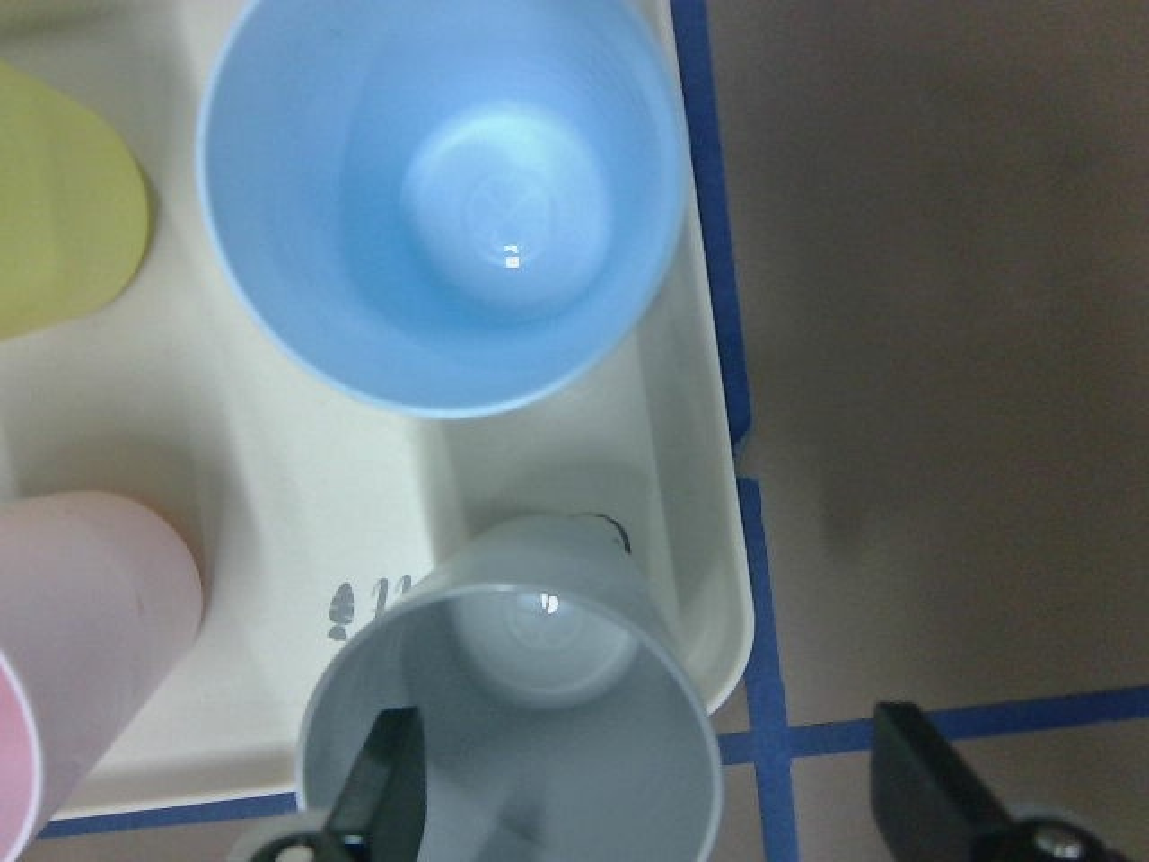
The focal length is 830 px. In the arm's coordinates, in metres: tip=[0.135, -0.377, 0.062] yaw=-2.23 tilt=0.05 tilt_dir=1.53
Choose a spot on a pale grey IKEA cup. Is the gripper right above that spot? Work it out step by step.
Pale grey IKEA cup: at (571, 746)
Where the gripper would land: (635, 609)
Gap right in the image ≈ -0.017 m
Gap up in the image ≈ -0.026 m
Image right, in the arm's axes = (cos(yaw), sin(yaw)) = (cos(-2.23), sin(-2.23)) = (-0.612, -0.790)
Image up, in the arm's axes = (-sin(yaw), cos(yaw)) = (0.790, -0.612)
Move = gap right × image right + gap up × image up = -0.017 × (-0.612, -0.790) + (-0.026) × (0.790, -0.612) = (-0.010, 0.029) m
New position = tip + move = (0.135, -0.377) + (-0.010, 0.029) = (0.125, -0.348) m
Length of the move = √((-0.010)² + 0.029²) = 0.031 m
Lined up (within 0.02 m)? 0.031 ≥ 0.02, so no
